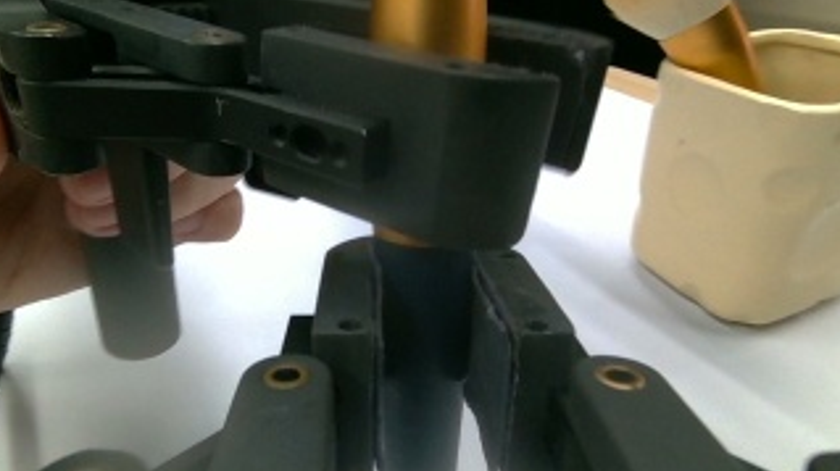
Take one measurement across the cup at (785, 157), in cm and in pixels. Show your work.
Real size ≈ 13.5 cm
Opposite edges: (758, 322), (806, 32)
Size in the image = √((806 - 758)² + (322 - 32)²) = 294 px
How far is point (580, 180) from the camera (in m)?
0.391
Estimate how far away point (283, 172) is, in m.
0.087
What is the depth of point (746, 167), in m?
0.223
